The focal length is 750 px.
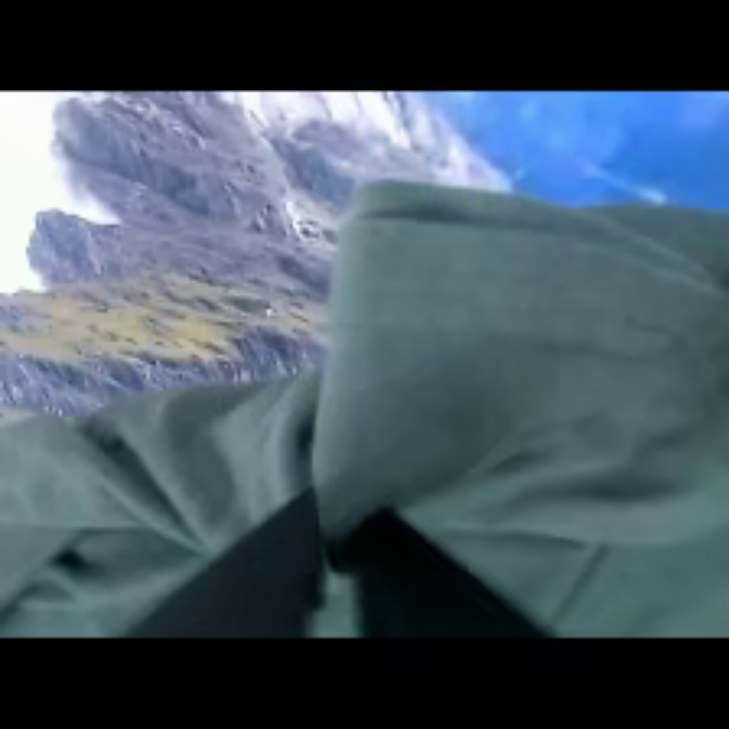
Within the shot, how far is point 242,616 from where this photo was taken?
0.419ft

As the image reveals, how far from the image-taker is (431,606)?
128 mm

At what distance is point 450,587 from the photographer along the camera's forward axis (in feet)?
0.437

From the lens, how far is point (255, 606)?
0.127m

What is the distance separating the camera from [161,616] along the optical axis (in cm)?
12.9

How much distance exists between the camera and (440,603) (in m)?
0.129

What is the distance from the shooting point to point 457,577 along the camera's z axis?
0.137m
